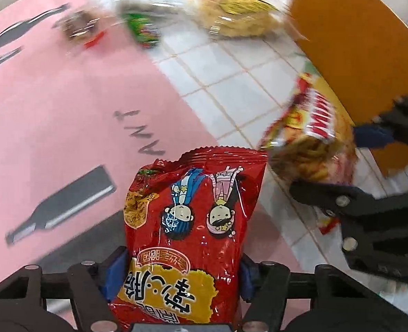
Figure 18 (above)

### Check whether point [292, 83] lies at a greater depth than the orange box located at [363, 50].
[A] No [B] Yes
[B] Yes

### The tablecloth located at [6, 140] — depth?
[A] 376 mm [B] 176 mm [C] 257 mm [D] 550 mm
[B] 176 mm

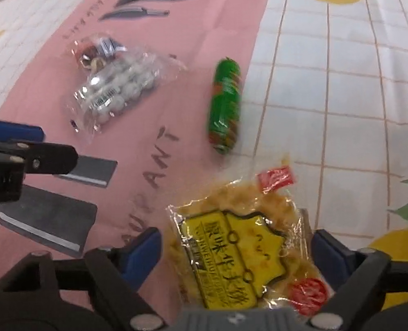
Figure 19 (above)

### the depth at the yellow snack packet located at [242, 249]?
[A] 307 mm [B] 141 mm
[B] 141 mm

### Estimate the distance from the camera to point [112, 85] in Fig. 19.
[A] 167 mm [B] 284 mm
[B] 284 mm

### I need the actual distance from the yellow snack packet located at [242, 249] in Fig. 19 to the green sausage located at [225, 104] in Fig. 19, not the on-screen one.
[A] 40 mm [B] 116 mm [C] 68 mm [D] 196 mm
[B] 116 mm

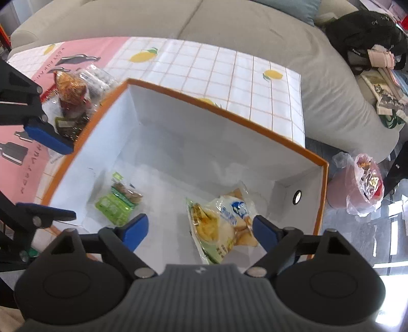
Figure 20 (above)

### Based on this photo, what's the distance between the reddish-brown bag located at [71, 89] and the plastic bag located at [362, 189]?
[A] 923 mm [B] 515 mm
[A] 923 mm

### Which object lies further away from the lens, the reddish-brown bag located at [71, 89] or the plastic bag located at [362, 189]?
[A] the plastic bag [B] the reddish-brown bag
[A] the plastic bag

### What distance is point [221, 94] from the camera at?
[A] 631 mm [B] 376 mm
[B] 376 mm

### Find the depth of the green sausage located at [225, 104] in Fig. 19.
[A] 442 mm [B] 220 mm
[B] 220 mm

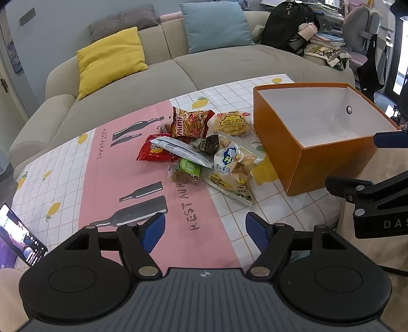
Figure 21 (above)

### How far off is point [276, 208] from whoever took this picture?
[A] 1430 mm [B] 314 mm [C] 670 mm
[B] 314 mm

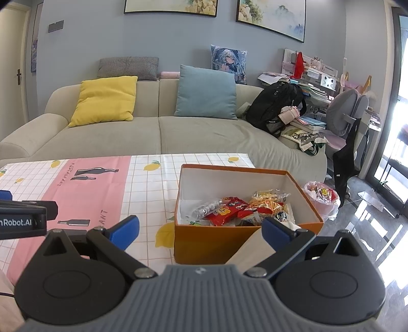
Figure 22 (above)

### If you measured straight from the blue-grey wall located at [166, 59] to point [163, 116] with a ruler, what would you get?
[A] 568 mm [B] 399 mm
[A] 568 mm

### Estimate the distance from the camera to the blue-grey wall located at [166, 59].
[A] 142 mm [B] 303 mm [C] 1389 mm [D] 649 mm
[C] 1389 mm

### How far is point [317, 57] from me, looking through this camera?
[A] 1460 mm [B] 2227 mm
[A] 1460 mm

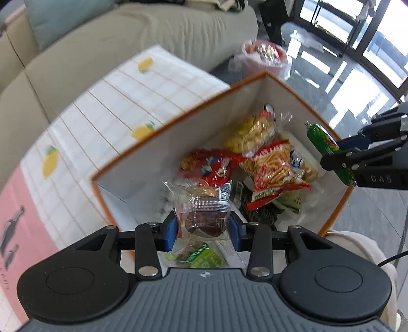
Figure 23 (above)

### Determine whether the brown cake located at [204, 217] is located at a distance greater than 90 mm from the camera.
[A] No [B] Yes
[B] Yes

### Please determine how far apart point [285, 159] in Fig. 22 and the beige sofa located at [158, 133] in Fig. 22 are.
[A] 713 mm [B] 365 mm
[A] 713 mm

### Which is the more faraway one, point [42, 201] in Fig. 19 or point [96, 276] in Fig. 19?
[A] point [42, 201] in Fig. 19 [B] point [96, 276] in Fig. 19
[A] point [42, 201] in Fig. 19

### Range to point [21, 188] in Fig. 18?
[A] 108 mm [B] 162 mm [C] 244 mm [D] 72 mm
[B] 162 mm

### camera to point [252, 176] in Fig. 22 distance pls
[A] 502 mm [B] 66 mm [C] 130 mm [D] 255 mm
[A] 502 mm

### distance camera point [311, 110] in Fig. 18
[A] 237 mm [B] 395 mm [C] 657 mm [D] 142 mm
[D] 142 mm

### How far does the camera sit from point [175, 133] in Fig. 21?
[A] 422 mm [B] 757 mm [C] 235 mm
[A] 422 mm

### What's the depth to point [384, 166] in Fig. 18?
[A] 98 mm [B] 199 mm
[B] 199 mm

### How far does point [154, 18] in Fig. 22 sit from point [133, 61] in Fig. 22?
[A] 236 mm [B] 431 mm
[B] 431 mm

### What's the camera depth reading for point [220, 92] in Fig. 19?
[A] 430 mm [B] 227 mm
[B] 227 mm

